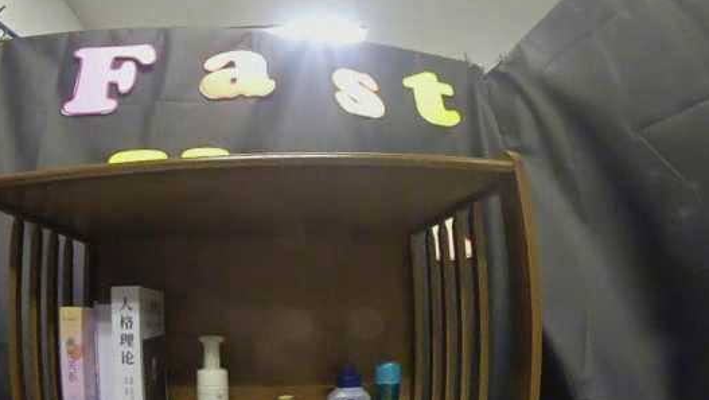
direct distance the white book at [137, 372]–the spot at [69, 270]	22.6 cm.
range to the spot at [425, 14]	193.2 cm.
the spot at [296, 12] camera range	189.7 cm.
